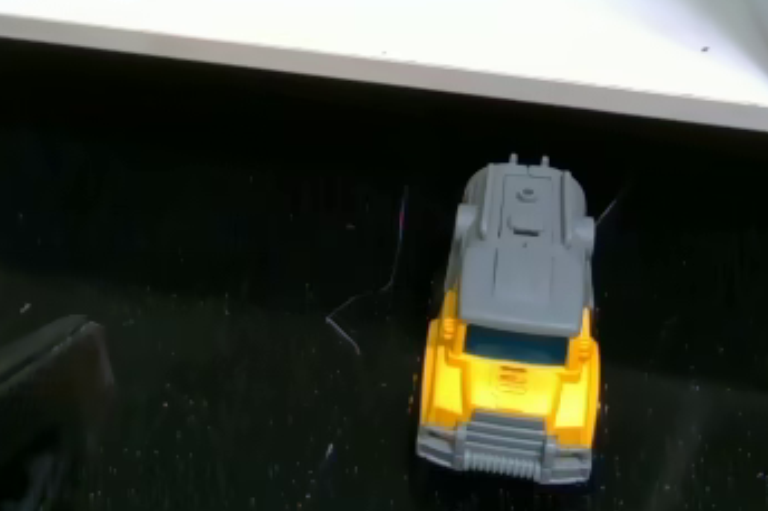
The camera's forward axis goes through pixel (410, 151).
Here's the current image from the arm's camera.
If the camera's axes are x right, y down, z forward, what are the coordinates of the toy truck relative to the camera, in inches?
(1.3, 2.6, 9.2)
